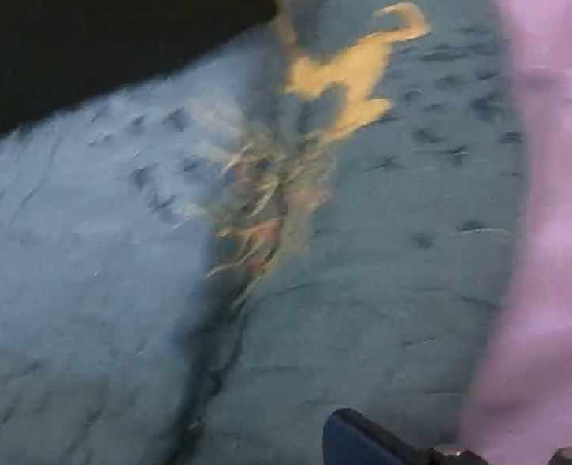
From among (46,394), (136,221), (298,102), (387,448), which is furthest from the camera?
(298,102)

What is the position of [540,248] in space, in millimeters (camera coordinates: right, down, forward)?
(87, 4, 184)

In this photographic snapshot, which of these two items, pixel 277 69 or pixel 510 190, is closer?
pixel 510 190

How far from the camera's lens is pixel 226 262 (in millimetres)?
286

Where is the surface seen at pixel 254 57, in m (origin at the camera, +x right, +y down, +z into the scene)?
(-0.015, -0.102, 0.335)

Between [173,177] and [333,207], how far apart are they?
8.1 cm

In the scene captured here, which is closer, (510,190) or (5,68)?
(510,190)

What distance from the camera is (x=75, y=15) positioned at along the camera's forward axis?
317 mm

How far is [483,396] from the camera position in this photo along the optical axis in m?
0.17

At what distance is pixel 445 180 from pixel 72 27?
223 mm

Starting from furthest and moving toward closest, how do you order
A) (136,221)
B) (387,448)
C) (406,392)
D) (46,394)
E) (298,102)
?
1. (298,102)
2. (136,221)
3. (46,394)
4. (406,392)
5. (387,448)

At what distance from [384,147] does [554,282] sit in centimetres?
10.7

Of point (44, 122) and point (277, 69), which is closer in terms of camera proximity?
point (44, 122)

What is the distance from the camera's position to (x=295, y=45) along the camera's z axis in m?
0.36

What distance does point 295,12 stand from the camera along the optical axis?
14.78 inches

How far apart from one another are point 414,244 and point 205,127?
132mm

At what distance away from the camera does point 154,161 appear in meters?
0.28

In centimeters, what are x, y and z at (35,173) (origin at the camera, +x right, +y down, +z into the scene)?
(-12.4, -3.1, 27.2)

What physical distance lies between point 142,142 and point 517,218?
18.1 centimetres

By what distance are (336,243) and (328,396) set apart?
67 millimetres

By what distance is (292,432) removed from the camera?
0.655ft

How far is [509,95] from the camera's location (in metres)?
0.25

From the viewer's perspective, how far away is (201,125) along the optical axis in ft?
0.98
